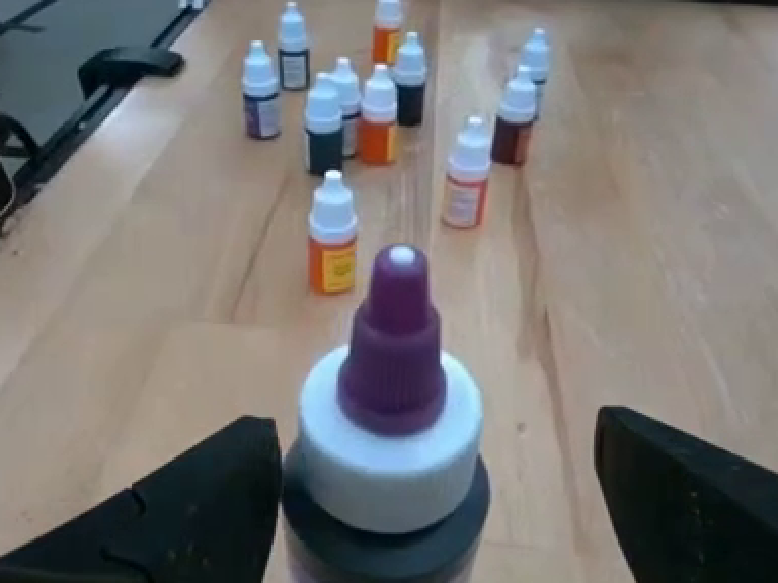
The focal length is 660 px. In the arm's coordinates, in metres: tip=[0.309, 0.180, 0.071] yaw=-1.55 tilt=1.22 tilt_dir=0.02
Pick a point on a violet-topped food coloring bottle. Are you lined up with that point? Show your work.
Violet-topped food coloring bottle: pixel (385, 438)
Going straight down, the gripper lands at: (442, 430)
Error right in the picture ≈ -0.009 m
Error up in the picture ≈ -0.012 m
Picture right, in the arm's axes = (cos(yaw), sin(yaw)) = (cos(-1.55), sin(-1.55)) = (0.021, -1.000)
Picture up, in the arm's axes = (-sin(yaw), cos(yaw)) = (1.000, 0.021)
Move = error right · picture right + error up · picture up = -0.009 · (0.021, -1.000) + (-0.012) · (1.000, 0.021) = (-0.012, 0.009) m
Goal = tip + move = (0.309, 0.180) + (-0.012, 0.009) = (0.297, 0.189) m
Length of the move = √((-0.012)² + 0.009²) = 0.015 m
Lined up (within 0.02 m)? 0.015 < 0.02, so yes
